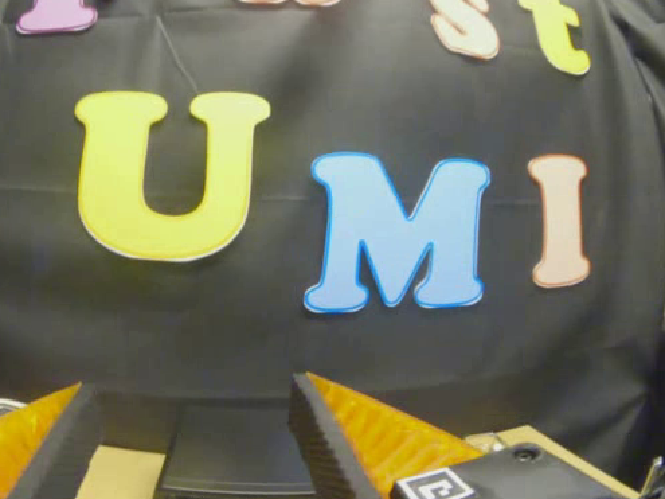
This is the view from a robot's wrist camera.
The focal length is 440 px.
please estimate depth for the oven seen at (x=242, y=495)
0.40 m
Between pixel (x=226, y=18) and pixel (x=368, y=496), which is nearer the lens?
pixel (x=368, y=496)
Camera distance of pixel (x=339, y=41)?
0.75 m
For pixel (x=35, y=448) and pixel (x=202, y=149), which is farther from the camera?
pixel (x=202, y=149)
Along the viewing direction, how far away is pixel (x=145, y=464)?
0.66 m
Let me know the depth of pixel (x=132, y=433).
0.71 m
